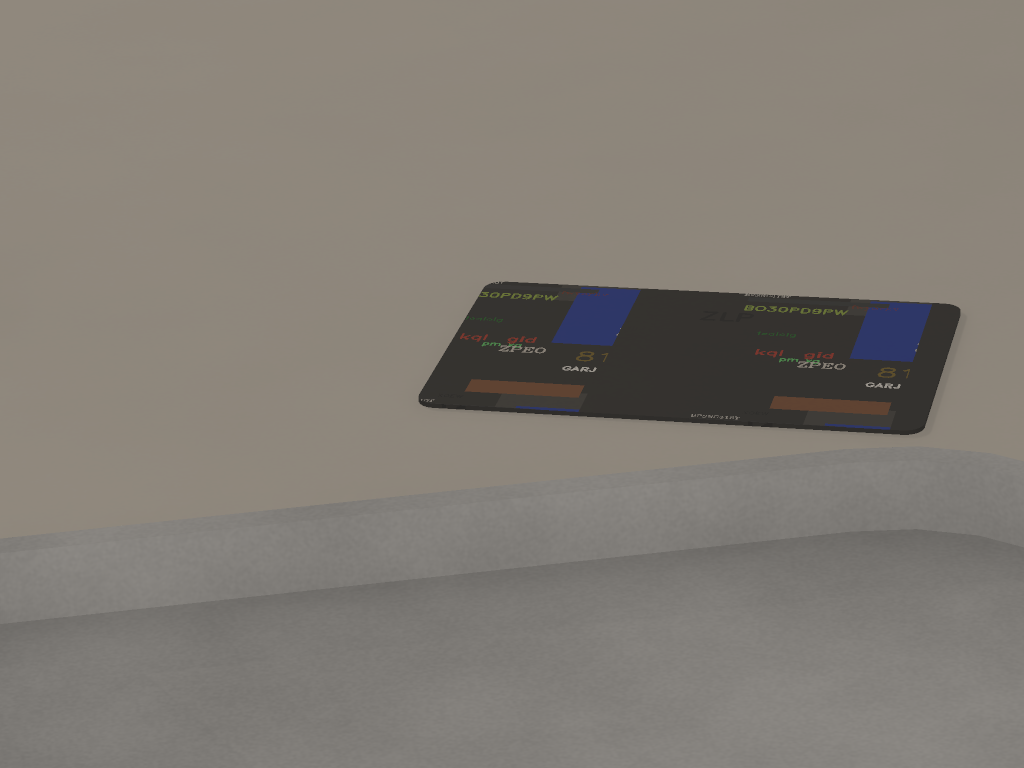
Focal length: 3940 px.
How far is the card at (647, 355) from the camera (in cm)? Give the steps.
Actual size ≈ 8.6 cm
Opposite edges: (449, 345), (942, 370)
Size in the image = sqrt((942 - 449)^2 + (370 - 345)^2) = 494 px
Depth = focal length * actual size / size in the image = 3940 * 8.6 / 494 = 68.6 cm
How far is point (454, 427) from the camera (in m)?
0.657
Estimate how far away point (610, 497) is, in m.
0.600
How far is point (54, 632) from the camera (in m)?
0.589
